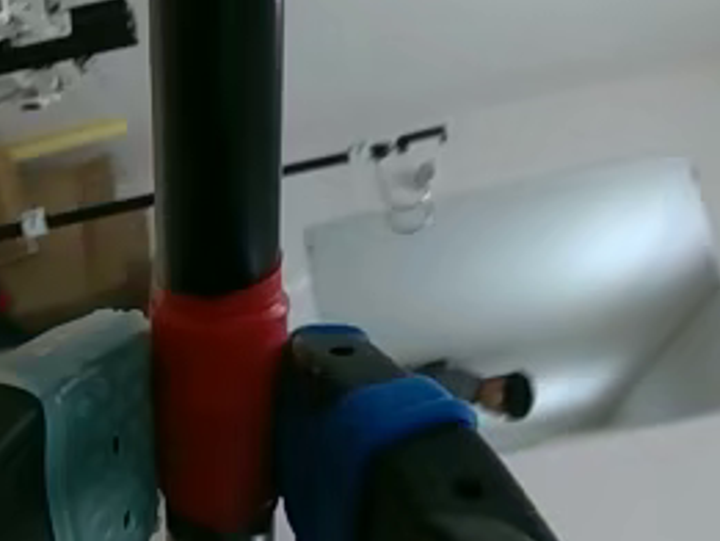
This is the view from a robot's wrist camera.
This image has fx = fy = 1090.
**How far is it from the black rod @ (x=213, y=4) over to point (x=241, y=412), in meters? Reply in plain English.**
In the real scene, the black rod @ (x=213, y=4) and point (x=241, y=412) are separated by 0.04 m, point to point.

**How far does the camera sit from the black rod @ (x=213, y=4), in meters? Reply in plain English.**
The depth of the black rod @ (x=213, y=4) is 0.10 m.

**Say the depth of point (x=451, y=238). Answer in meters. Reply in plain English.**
Seen from the camera, point (x=451, y=238) lies at a depth of 2.49 m.

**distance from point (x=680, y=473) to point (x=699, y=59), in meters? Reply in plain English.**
A string stretched from point (x=680, y=473) to point (x=699, y=59) would measure 0.93 m.

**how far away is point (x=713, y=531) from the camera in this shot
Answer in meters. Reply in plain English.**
Point (x=713, y=531) sits 2.26 m from the camera.

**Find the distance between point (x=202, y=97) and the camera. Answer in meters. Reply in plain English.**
The distance between the lens and point (x=202, y=97) is 0.10 m.

